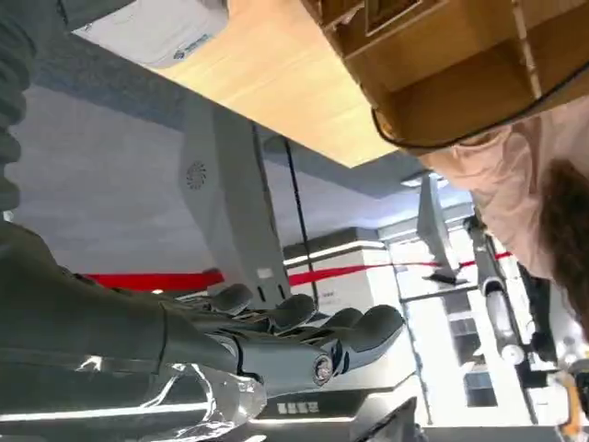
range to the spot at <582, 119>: 73.5 cm
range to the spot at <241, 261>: 116.2 cm
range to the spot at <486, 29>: 28.6 cm
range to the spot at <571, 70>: 26.9 cm
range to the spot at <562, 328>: 160.9 cm
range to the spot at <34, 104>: 164.6 cm
